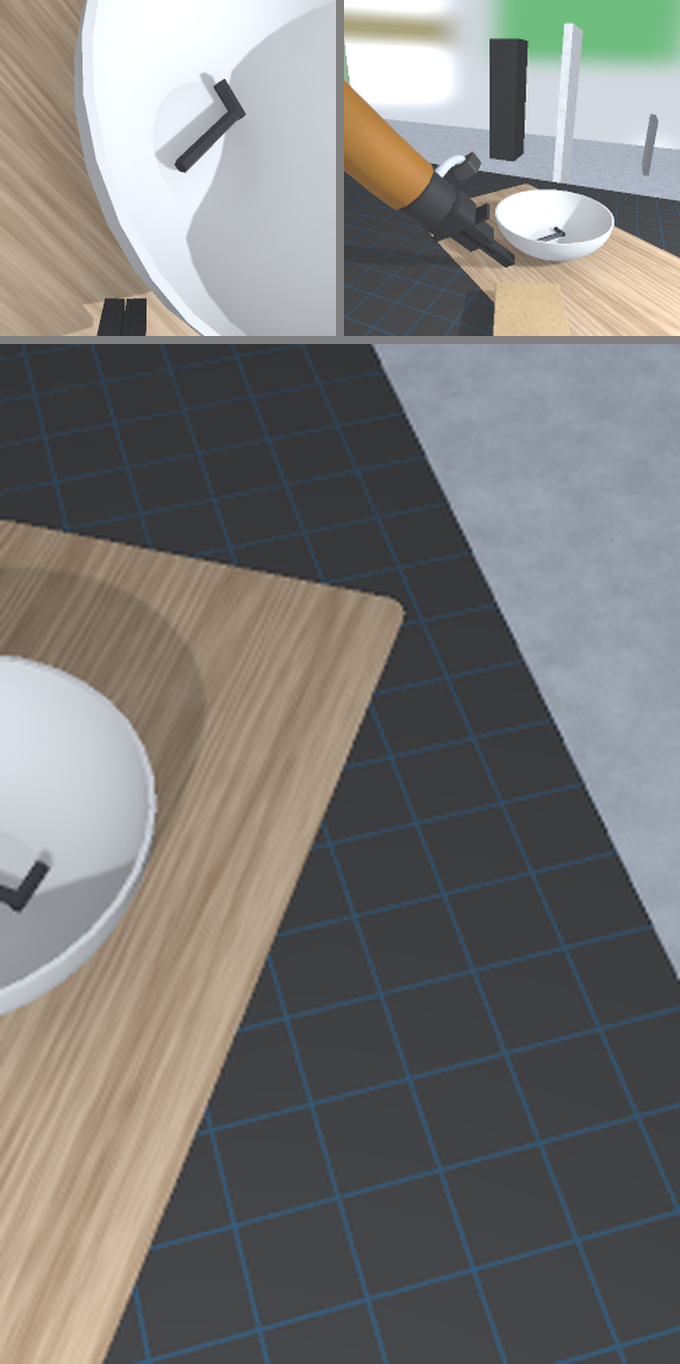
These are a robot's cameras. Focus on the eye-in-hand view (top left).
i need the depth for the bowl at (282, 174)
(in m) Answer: 0.215
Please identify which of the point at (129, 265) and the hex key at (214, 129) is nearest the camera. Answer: point at (129, 265)
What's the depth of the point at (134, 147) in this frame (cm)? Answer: 15.6
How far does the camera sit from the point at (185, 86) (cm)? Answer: 18.6
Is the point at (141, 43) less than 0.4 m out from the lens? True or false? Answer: True
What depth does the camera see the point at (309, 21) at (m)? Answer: 0.201
